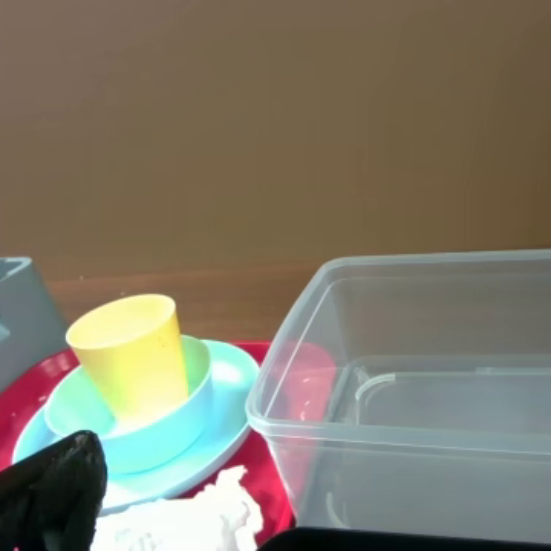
> Is the target, the blue plate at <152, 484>, left or right of where the fingers are?
left
> Compute the depth of the blue plate in camera coordinates. Measure in inches.
12.7 inches
> With respect to the gripper, is the cup at <124, 337> located on the left or on the right?
left
> Tell me the along-axis distance from the gripper's tips to the cup at <124, 337>. Measure in inches.
9.1 inches
